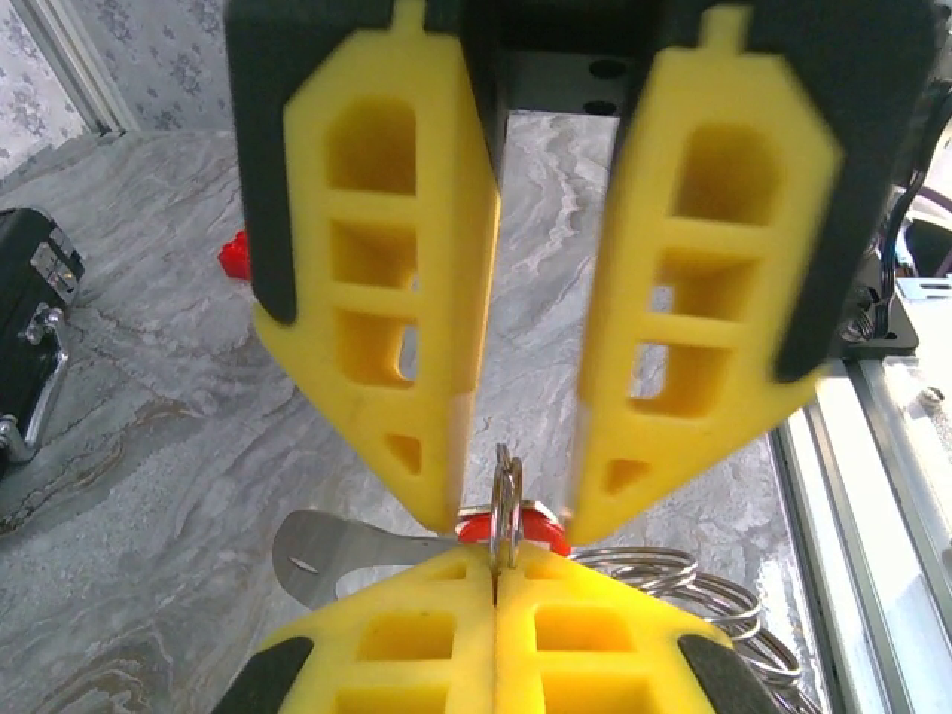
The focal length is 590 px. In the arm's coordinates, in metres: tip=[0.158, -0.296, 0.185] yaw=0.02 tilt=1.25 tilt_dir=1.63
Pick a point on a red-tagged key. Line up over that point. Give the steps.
Red-tagged key: at (513, 525)
Where the gripper would land: (491, 577)
Offset right in the picture ≈ 0.004 m
Offset up in the picture ≈ 0.003 m
Picture right, in the arm's axes = (cos(yaw), sin(yaw)) = (cos(0.02), sin(0.02)) = (1.000, 0.020)
Picture up, in the arm's axes = (-sin(yaw), cos(yaw)) = (-0.020, 1.000)
Move = offset right × picture right + offset up × picture up = 0.004 × (1.000, 0.020) + 0.003 × (-0.020, 1.000) = (0.004, 0.003) m
Goal = tip + move = (0.158, -0.296) + (0.004, 0.003) = (0.162, -0.293) m
Length of the move = √(0.004² + 0.003²) = 0.005 m
Lined up to begin with (within 0.02 m)? 0.005 < 0.02, so yes
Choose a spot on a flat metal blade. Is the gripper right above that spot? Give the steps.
Flat metal blade: at (335, 551)
Where the gripper would land: (491, 577)
Offset right in the picture ≈ -0.094 m
Offset up in the picture ≈ 0.093 m
Picture right, in the arm's axes = (cos(yaw), sin(yaw)) = (cos(0.02), sin(0.02)) = (1.000, 0.020)
Picture up, in the arm's axes = (-sin(yaw), cos(yaw)) = (-0.020, 1.000)
Move = offset right × picture right + offset up × picture up = -0.094 × (1.000, 0.020) + 0.093 × (-0.020, 1.000) = (-0.096, 0.091) m
Goal = tip + move = (0.158, -0.296) + (-0.096, 0.091) = (0.062, -0.205) m
Length of the move = √((-0.096)² + 0.091²) = 0.132 m
Lined up (within 0.02 m)? 0.132 ≥ 0.02, so no
